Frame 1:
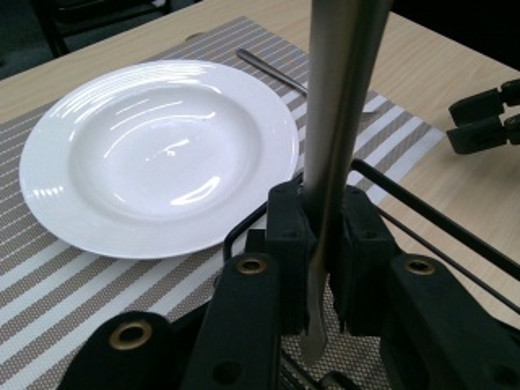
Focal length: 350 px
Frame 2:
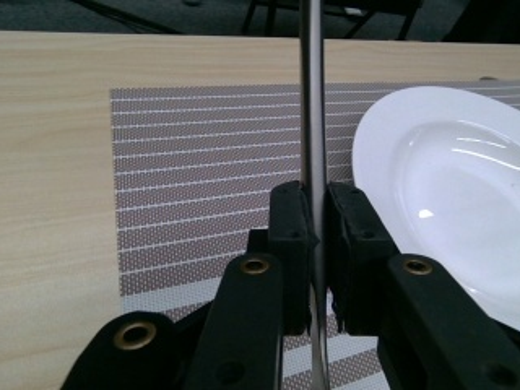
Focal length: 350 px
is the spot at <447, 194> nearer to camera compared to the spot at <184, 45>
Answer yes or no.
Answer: yes
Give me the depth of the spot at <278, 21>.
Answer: 146.7 cm
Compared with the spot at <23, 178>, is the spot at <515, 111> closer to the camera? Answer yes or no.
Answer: no
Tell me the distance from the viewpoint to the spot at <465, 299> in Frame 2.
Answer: 5.9 cm
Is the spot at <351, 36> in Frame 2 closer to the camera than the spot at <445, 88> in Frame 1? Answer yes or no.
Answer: no
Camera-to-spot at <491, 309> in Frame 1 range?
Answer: 23.8 cm
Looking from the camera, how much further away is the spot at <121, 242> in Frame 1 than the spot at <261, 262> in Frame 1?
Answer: 16.5 cm
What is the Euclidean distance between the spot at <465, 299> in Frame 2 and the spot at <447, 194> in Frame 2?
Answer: 20.9 cm
